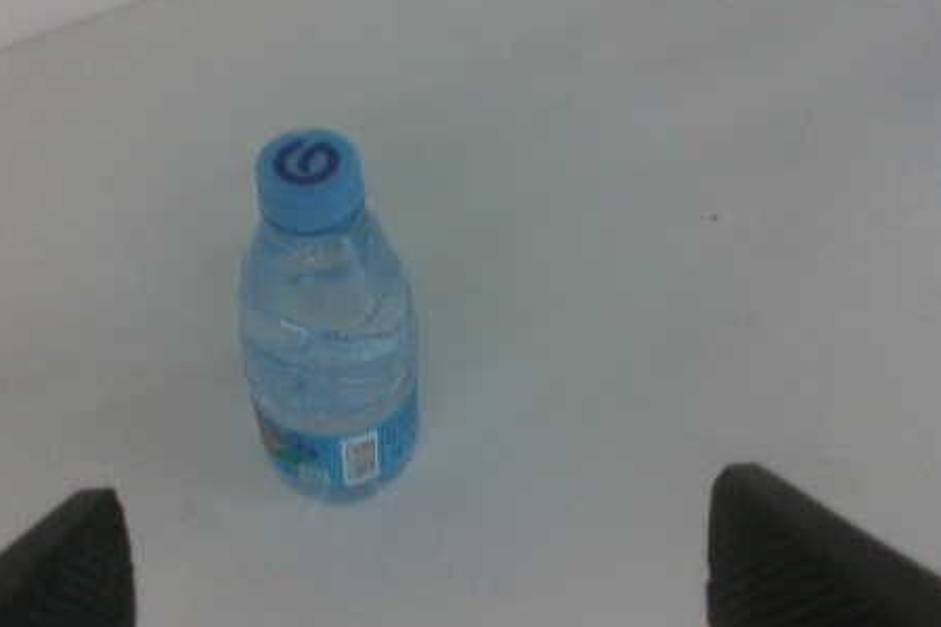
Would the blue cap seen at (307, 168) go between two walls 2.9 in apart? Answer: Yes.
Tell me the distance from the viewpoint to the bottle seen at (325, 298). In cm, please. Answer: 29.4
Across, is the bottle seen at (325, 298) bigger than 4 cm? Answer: Yes.
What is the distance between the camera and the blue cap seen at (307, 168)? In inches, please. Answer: 11.0
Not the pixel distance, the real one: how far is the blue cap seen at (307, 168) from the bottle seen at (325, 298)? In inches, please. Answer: 1.6
